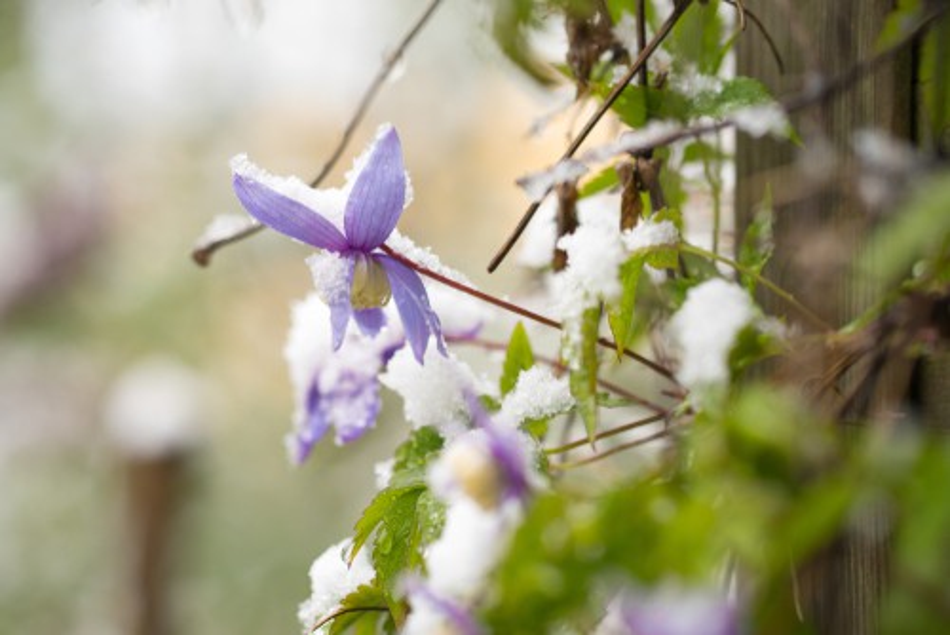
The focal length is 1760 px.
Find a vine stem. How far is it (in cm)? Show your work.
Pixel: (521, 310)
Endpoints: (380, 246), (677, 383)
Span in pixels = √((677 − 380)² + (383 − 246)²) = 327 px
Real span ≈ 6.8 cm
Distance from the camera = focal length × real span / span in pixels = 1760 × 6.8 / 327 = 36.6 cm
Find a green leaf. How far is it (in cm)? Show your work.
Pixel: (401, 514)
Endpoints: (390, 607), (426, 428)
Span in pixels = √((426 − 390)² + (607 − 428)²) = 183 px
Real span ≈ 3.7 cm
Distance from the camera = focal length × real span / span in pixels = 1760 × 3.7 / 183 = 35.6 cm
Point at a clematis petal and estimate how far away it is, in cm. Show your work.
Pixel: (377, 194)
Endpoints: (361, 250), (394, 130)
Span in pixels = √((394 − 361)² + (250 − 130)²) = 124 px
Real span ≈ 2.4 cm
Distance from the camera = focal length × real span / span in pixels = 1760 × 2.4 / 124 = 34.1 cm
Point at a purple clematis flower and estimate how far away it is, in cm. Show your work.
Pixel: (352, 242)
Endpoints: (244, 156), (443, 352)
Span in pixels = √((443 − 244)² + (352 − 156)²) = 279 px
Real span ≈ 5.5 cm
Distance from the camera = focal length × real span / span in pixels = 1760 × 5.5 / 279 = 34.7 cm
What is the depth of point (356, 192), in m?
0.341
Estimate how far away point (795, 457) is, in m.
0.253
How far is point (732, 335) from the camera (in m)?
0.323
